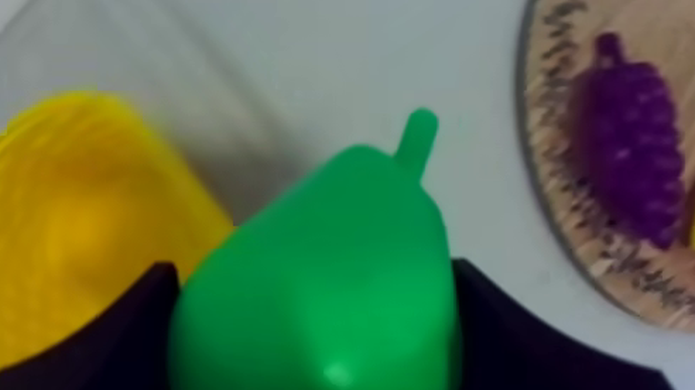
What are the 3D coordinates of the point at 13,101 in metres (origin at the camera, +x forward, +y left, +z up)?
(0.368, 0.262, 0.074)

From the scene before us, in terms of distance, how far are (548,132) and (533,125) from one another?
12mm

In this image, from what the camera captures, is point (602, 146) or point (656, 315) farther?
point (656, 315)

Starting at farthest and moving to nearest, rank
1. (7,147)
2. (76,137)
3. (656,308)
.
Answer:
(656,308), (76,137), (7,147)

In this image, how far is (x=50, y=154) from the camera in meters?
0.29

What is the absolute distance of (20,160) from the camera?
0.918 ft

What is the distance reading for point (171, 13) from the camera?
13.88 inches

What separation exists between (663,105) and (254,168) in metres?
0.26

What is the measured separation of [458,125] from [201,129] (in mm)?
171

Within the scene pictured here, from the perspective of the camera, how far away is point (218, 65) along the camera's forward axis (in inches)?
13.96

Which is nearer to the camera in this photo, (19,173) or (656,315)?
(19,173)

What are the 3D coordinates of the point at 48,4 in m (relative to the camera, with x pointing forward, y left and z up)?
(0.361, 0.231, 0.148)

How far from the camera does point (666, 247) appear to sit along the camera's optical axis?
31.5 centimetres

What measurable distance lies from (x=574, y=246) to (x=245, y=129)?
23.1cm

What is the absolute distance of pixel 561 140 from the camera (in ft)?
1.08

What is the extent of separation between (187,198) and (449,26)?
0.20 meters

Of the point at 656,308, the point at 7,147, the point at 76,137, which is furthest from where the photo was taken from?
the point at 656,308

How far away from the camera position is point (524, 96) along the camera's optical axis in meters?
0.33

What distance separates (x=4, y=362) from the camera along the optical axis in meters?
0.29

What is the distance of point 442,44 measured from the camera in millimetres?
344

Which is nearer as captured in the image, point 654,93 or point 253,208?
point 654,93

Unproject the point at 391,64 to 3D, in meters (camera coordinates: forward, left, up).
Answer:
(0.347, -0.029, 0.084)

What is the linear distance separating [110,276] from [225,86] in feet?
0.51
